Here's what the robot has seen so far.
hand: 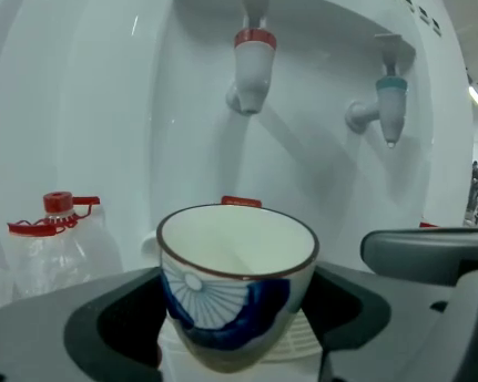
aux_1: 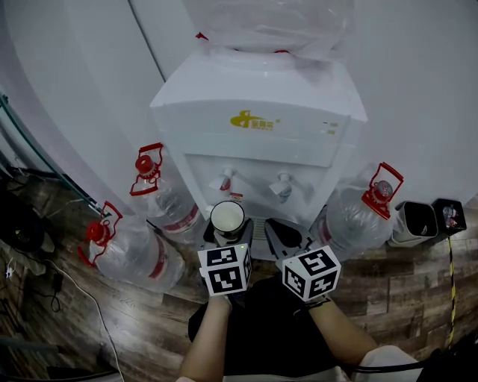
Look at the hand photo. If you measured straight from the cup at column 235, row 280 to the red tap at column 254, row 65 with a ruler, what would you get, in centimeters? 10.3
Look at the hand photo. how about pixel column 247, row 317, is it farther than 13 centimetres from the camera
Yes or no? no
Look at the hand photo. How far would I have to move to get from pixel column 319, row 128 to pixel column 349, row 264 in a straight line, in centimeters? 14.6
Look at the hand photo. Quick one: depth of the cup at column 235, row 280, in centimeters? 6.8
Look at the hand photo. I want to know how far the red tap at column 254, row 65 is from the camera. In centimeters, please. 7.1
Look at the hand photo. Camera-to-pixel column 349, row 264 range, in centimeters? 15.8
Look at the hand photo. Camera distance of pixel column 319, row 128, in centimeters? 12.9
